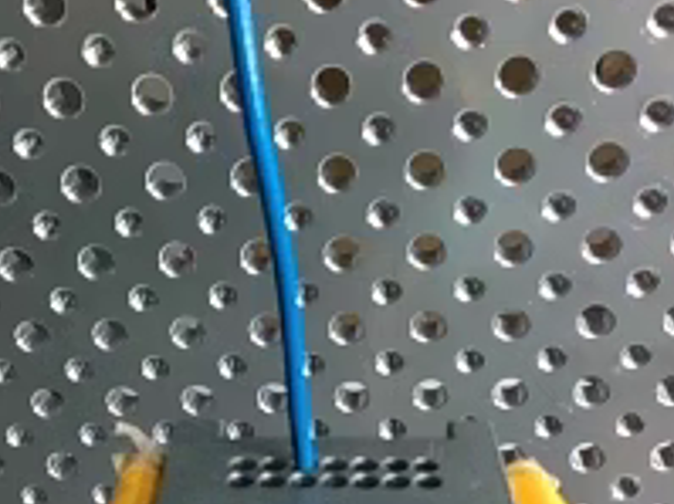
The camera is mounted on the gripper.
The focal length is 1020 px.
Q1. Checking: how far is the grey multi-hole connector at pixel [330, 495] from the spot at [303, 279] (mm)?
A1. 123 mm

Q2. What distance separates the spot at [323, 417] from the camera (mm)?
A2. 262 mm

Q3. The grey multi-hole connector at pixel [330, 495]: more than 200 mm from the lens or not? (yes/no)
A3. no

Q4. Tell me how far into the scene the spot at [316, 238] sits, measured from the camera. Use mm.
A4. 242 mm

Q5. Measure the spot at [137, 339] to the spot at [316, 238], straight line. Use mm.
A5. 54 mm

